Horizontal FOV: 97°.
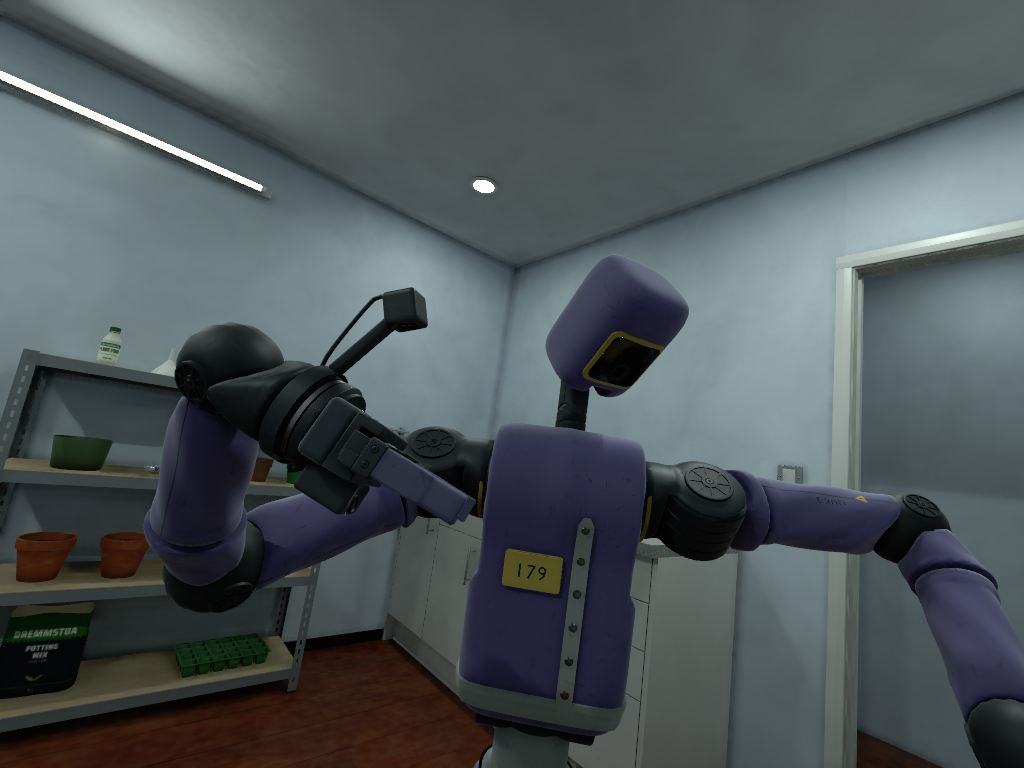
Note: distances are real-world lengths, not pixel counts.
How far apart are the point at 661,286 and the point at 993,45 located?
176.0 cm

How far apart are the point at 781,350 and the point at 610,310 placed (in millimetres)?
1707

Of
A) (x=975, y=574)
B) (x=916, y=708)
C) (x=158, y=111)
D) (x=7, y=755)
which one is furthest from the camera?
(x=916, y=708)

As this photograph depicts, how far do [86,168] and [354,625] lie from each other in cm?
247.7

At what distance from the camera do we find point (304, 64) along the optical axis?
1767mm

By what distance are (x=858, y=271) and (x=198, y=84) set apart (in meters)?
2.805

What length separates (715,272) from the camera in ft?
7.063

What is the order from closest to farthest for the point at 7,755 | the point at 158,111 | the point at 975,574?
1. the point at 975,574
2. the point at 7,755
3. the point at 158,111

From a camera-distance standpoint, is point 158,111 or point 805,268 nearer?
point 805,268

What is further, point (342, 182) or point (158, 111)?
point (342, 182)

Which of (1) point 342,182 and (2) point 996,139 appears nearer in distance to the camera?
(2) point 996,139

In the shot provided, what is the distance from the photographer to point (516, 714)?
501 millimetres

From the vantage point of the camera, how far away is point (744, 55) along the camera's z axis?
4.856 ft

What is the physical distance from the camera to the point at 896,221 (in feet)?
5.427

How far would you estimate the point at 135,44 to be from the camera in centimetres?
178.5

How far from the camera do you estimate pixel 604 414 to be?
247.4 cm

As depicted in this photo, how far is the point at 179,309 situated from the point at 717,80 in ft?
7.808

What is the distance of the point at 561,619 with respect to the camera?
0.502 metres

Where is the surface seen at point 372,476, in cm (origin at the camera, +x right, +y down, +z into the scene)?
(-7.8, 5.1, 25.4)

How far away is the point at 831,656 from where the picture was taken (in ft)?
5.006

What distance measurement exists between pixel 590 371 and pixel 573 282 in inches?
97.09

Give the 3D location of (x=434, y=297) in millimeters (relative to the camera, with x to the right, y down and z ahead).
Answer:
(-497, -555, 2924)

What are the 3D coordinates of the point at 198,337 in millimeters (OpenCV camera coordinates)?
(-202, -30, 293)
